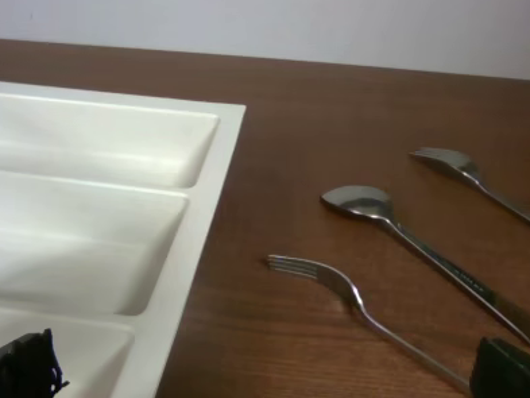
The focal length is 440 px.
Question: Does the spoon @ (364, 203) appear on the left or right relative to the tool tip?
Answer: Right

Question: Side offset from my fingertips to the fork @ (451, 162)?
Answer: 17.2 cm right

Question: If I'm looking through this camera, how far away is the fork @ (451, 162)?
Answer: 39.9 cm

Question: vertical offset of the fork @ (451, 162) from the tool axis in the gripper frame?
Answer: 6.6 cm down

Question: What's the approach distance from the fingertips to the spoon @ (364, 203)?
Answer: 24.6 cm

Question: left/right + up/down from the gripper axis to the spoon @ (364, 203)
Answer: 8.2 cm right / 7.9 cm down

